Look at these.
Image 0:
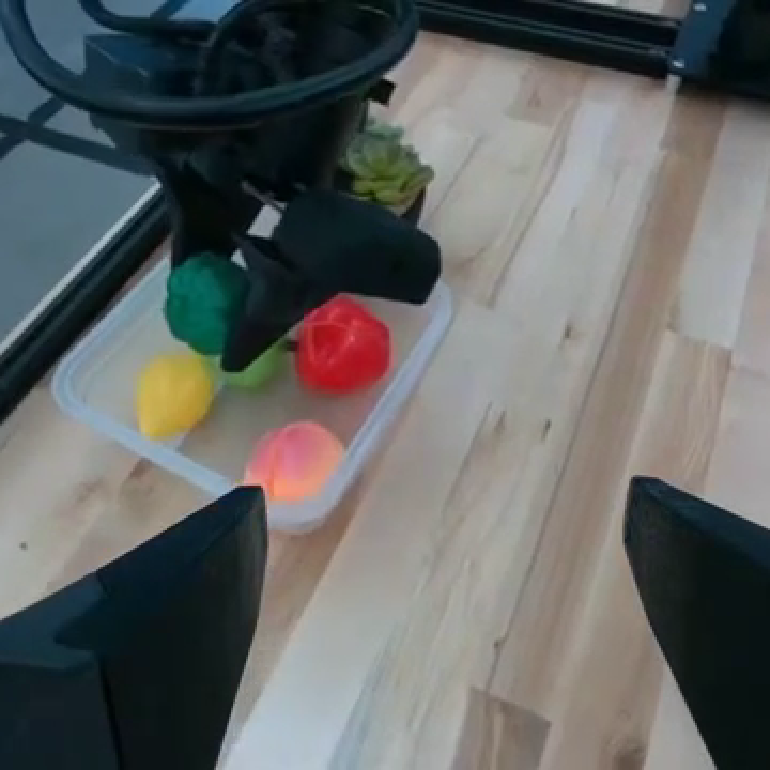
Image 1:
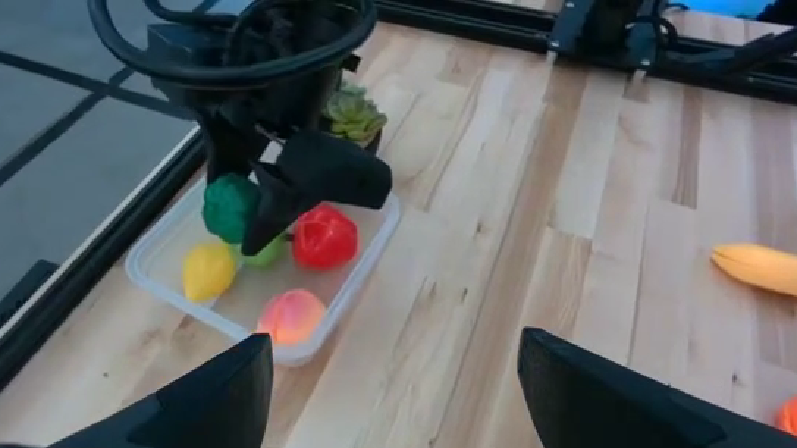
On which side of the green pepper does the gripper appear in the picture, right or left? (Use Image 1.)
right
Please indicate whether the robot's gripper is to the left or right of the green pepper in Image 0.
right
